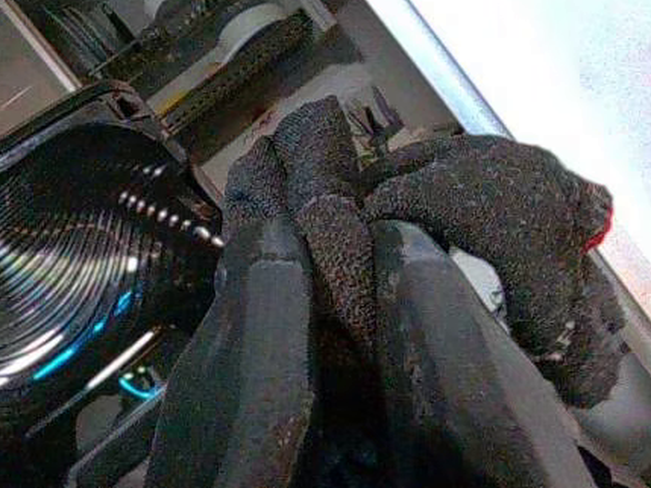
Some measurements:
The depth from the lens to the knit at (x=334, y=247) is 87 mm.
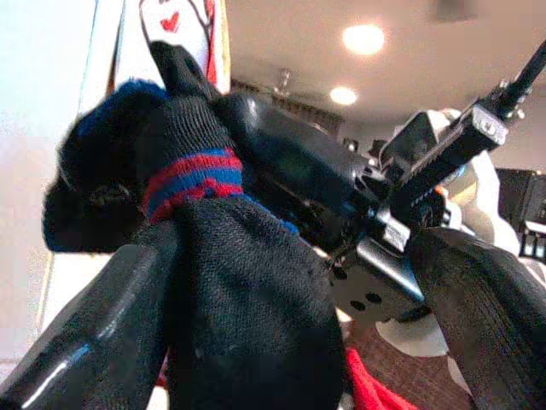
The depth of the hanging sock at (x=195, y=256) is 81 mm.
